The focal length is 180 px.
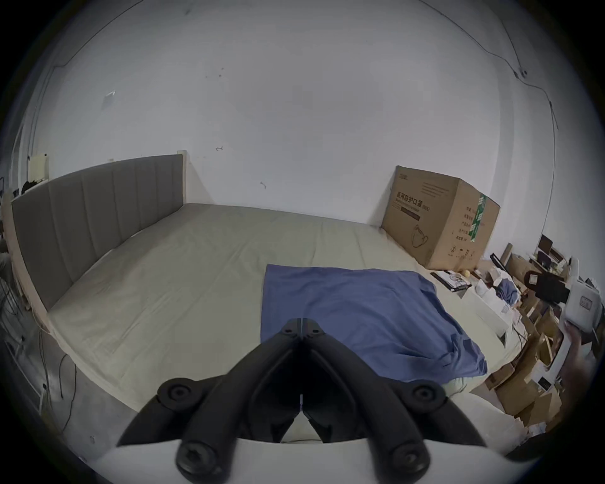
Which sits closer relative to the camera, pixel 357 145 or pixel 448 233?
pixel 448 233

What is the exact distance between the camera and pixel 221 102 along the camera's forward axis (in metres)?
0.862

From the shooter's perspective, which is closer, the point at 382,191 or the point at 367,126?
the point at 367,126

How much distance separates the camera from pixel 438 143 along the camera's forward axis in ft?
3.416

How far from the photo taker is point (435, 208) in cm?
76.5

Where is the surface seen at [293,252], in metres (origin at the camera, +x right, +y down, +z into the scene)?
(-0.038, 0.038, 0.715)

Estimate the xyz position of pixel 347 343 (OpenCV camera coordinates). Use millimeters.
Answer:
(99, 227, 353)

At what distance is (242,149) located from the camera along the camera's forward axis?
1028mm

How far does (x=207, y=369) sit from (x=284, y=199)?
1.094m

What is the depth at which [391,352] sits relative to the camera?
33.4 centimetres

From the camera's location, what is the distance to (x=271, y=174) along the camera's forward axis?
1121 mm

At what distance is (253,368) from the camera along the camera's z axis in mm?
61

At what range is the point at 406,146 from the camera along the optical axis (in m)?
1.068

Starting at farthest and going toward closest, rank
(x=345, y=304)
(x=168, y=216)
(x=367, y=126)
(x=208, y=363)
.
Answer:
(x=367, y=126) → (x=168, y=216) → (x=345, y=304) → (x=208, y=363)

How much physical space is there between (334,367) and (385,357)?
14.68 inches

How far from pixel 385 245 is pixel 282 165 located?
81.7 centimetres

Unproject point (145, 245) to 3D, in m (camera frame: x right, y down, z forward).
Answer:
(-0.648, 0.012, 0.551)

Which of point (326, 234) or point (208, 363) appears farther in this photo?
point (326, 234)

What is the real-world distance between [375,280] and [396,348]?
284 mm

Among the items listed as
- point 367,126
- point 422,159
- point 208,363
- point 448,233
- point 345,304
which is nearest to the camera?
point 208,363

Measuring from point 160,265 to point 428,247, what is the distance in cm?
118.5

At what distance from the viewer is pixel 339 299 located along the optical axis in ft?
1.621

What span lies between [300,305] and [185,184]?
3.923 feet
